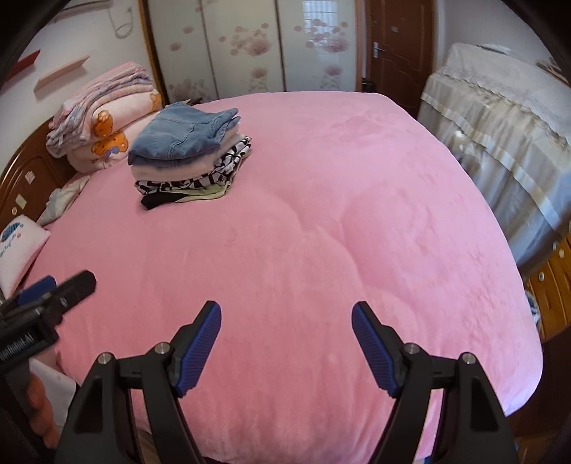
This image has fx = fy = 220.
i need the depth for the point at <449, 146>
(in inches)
40 in.
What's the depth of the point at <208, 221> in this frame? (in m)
0.46 m from the camera.
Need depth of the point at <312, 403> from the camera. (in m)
Somewhere near 0.23 m.
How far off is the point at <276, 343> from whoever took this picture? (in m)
Looks like 0.29 m.
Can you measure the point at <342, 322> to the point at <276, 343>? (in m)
Best guess: 0.10 m.
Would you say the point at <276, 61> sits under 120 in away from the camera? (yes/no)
Yes.
